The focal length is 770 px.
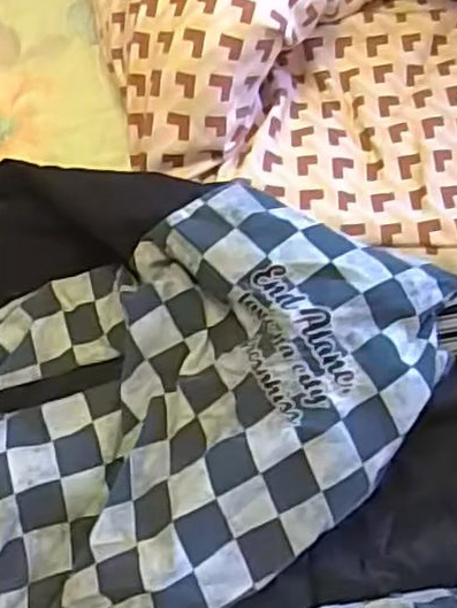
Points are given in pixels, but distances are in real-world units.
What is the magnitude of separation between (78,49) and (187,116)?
0.260 m

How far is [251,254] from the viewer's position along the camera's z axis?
53.5 centimetres

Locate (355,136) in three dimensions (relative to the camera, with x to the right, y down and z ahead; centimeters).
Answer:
(11.0, -14.6, 65.2)

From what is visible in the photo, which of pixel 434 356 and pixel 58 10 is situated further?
pixel 58 10

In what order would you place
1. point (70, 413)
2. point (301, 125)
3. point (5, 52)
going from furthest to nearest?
point (5, 52) → point (301, 125) → point (70, 413)

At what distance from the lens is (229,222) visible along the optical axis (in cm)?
54.7

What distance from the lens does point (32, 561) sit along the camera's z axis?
56.1cm

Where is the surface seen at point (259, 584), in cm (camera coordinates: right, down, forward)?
(2.0, 17.3, 52.3)

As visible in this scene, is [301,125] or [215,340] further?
[301,125]

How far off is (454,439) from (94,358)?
10.80 inches

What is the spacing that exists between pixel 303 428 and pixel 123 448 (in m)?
0.138

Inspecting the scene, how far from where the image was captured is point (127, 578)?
517 mm

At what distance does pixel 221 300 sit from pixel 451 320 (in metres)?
0.175

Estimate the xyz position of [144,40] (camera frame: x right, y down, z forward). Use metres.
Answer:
(-0.069, -0.215, 0.605)

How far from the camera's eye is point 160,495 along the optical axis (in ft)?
1.752

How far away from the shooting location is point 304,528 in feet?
1.688

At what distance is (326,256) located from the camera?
20.96 inches

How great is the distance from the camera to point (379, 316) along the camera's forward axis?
1.724 ft

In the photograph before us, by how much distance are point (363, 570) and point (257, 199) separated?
266mm

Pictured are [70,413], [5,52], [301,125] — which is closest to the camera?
[70,413]

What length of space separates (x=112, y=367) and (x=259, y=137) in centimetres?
22.0

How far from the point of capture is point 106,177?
616 mm

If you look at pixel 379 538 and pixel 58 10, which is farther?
pixel 58 10
